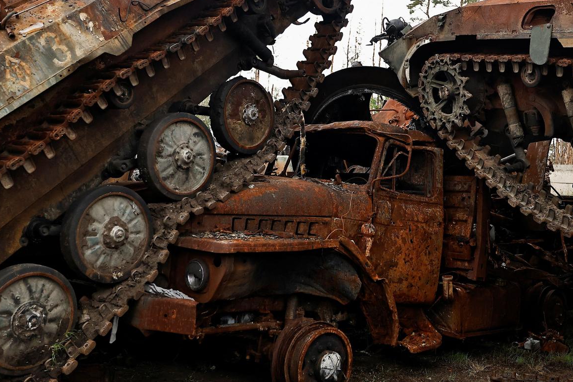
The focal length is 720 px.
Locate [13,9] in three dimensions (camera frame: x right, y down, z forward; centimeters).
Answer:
(-219, -146, 584)

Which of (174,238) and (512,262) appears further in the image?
(512,262)

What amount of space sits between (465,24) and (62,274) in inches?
190

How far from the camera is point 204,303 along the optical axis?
6.29 m

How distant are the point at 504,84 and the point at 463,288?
7.55 ft

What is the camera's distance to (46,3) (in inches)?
230

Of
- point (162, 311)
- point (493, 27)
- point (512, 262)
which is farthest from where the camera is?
point (512, 262)

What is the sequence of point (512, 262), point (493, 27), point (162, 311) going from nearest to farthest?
point (162, 311) < point (493, 27) < point (512, 262)

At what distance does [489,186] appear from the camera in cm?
753

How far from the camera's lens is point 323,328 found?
6335 millimetres

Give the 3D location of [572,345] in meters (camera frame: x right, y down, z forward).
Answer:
(3.55, 1.92, 8.75)

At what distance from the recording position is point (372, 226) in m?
7.27

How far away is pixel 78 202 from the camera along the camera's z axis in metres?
5.81

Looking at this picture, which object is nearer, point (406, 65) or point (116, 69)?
point (116, 69)

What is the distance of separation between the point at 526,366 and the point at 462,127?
8.94 ft

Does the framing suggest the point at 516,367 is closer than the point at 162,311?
No

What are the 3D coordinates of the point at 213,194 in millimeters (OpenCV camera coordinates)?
(-662, 28, 6586)

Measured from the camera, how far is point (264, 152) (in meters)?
7.34

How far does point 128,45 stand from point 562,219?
4397mm

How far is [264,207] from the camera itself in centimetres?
677

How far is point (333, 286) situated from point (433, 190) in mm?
1763

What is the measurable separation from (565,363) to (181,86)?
5187 mm

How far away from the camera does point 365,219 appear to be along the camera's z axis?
7.23 m
